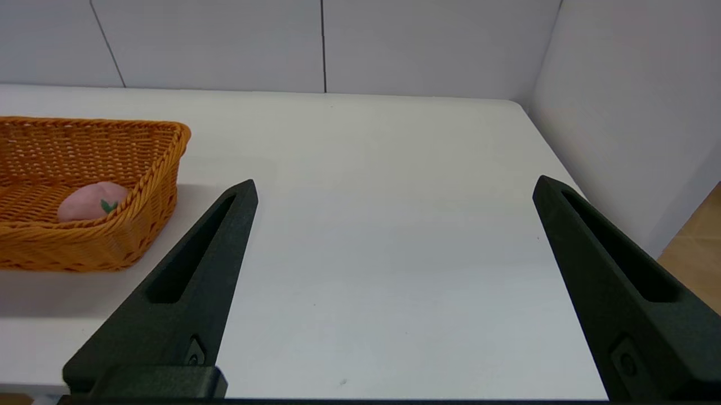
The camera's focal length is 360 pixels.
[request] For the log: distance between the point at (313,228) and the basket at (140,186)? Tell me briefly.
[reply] Just about 16.6 centimeters.
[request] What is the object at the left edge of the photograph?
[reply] It is a brown woven basket.
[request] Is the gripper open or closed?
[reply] Wide open
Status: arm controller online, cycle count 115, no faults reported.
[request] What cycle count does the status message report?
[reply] 115 cycles
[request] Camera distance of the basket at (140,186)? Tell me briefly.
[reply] Around 31.8 centimeters.
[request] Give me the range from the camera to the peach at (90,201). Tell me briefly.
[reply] 35.7 centimeters, roughly.
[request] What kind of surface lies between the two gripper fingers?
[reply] It is a smooth, plain white tabletop.
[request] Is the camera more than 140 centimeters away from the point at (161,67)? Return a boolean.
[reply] false
